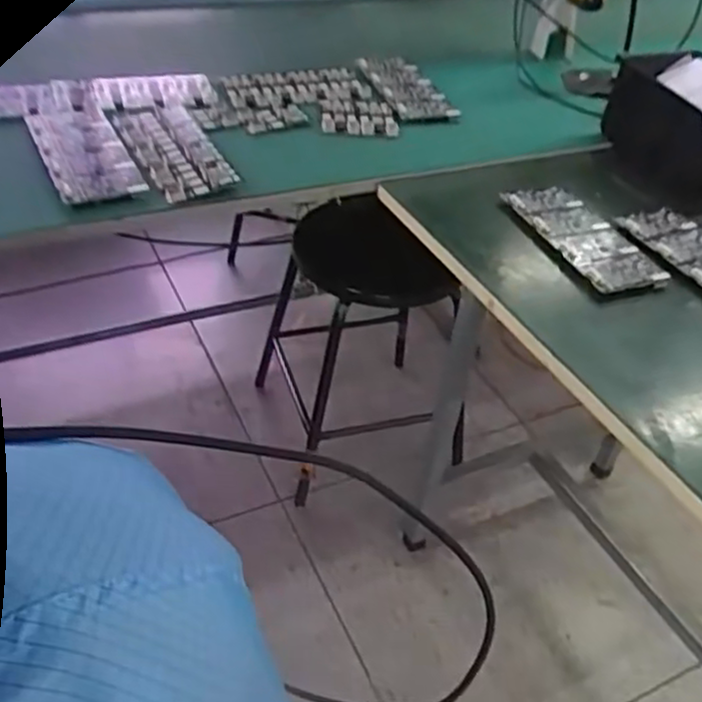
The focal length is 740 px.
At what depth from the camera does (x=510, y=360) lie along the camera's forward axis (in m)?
1.655

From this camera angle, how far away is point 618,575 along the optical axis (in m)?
1.376

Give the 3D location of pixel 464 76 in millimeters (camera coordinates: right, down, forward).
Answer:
(180, -435, 1166)

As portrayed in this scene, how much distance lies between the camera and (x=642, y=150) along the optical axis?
103.8cm

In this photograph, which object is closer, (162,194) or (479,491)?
(162,194)

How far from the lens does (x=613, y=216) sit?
91.6 cm

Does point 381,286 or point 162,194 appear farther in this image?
point 381,286

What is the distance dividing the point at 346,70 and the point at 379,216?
329 millimetres

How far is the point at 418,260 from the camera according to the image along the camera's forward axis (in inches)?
42.77

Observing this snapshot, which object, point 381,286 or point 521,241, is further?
point 381,286

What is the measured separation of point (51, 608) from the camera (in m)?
0.208

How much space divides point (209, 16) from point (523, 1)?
0.565 m

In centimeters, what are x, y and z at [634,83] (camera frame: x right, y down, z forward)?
(39.0, -36.8, 101.2)

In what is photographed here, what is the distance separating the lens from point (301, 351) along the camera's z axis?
1707mm

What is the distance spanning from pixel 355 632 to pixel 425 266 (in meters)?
0.688

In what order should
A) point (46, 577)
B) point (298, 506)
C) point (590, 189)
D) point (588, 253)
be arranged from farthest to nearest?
point (298, 506) → point (590, 189) → point (588, 253) → point (46, 577)

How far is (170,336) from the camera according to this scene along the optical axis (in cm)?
176.4

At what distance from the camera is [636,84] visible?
1.008m

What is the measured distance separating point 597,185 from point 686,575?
0.845 meters

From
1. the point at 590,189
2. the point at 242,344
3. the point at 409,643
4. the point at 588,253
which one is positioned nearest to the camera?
the point at 588,253

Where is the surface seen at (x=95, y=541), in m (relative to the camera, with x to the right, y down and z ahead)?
(-0.082, 0.061, 0.236)

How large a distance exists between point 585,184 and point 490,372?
74.1 centimetres

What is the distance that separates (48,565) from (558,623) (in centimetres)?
127.1
